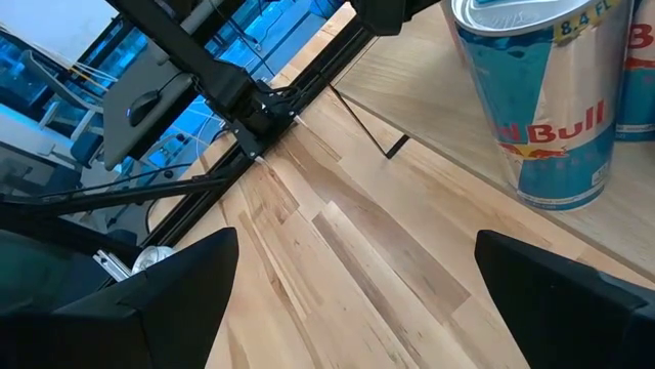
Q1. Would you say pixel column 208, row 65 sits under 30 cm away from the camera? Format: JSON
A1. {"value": false}

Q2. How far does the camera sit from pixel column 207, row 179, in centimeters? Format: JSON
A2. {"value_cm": 63.8}

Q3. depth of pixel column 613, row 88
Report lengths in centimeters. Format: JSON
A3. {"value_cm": 12.6}

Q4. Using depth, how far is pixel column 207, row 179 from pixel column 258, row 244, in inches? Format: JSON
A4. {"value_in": 7.5}

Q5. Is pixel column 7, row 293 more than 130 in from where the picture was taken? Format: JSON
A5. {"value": false}

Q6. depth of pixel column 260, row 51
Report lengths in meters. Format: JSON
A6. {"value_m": 2.938}

